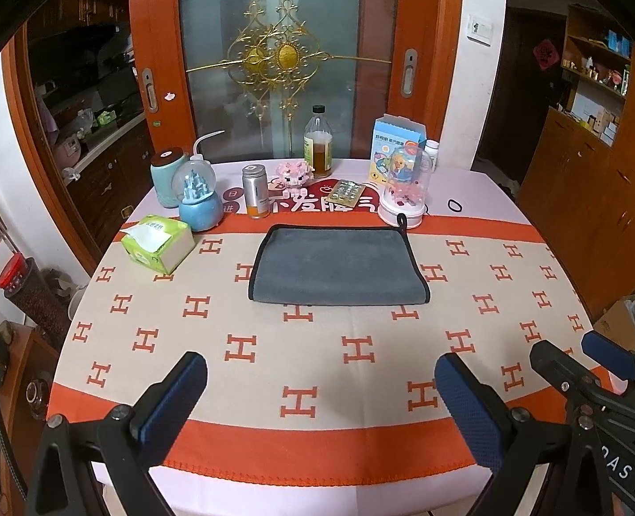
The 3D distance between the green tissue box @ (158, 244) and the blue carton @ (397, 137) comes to 22.7 inches.
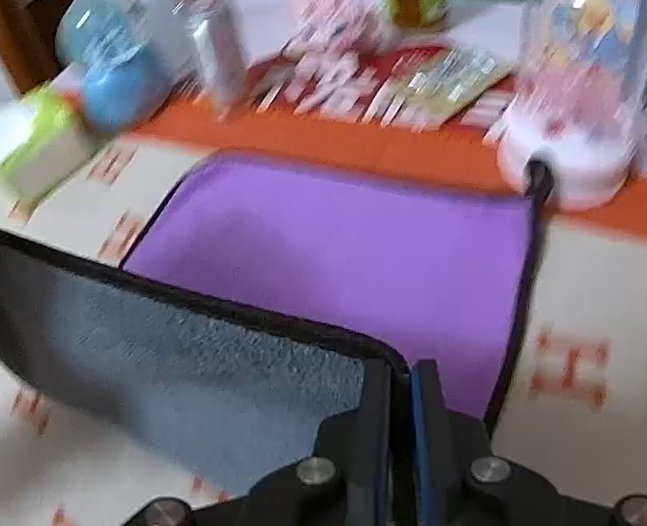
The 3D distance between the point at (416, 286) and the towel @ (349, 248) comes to 2.2 inches.
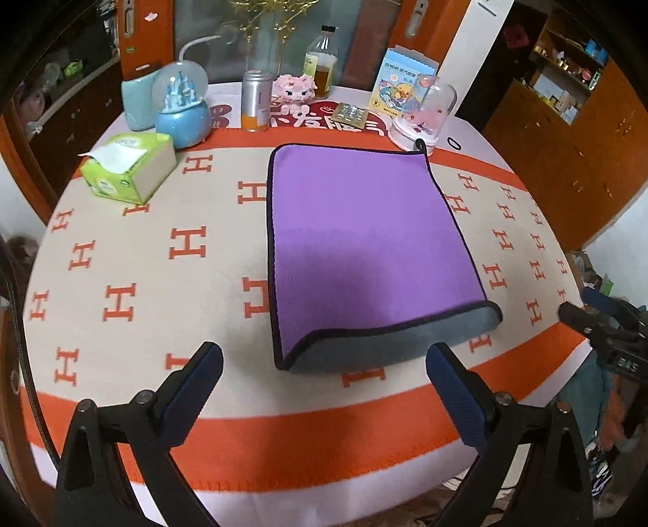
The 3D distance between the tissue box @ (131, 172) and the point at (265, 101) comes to 9.6 inches.
